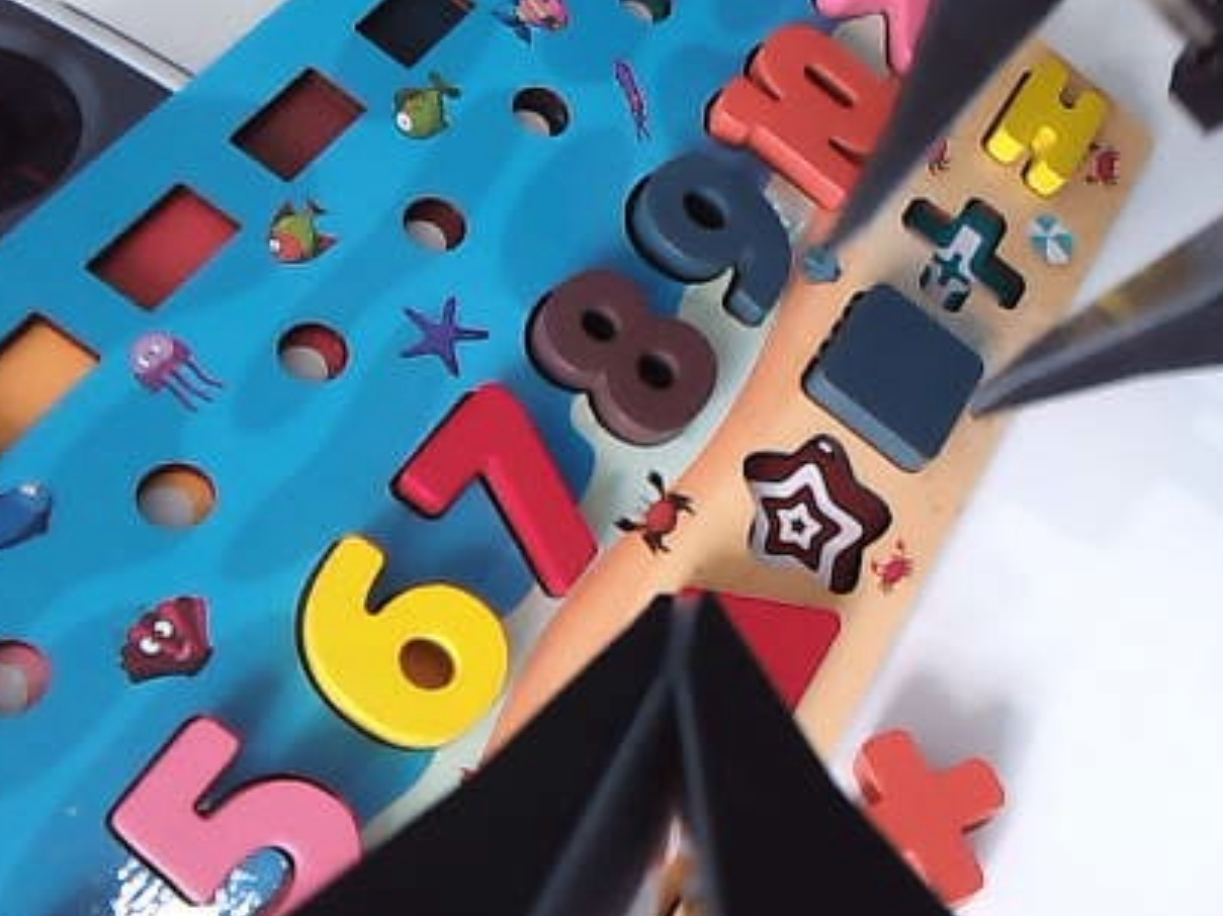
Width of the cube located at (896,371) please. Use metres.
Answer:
0.037 metres.
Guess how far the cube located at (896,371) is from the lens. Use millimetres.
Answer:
328 millimetres.
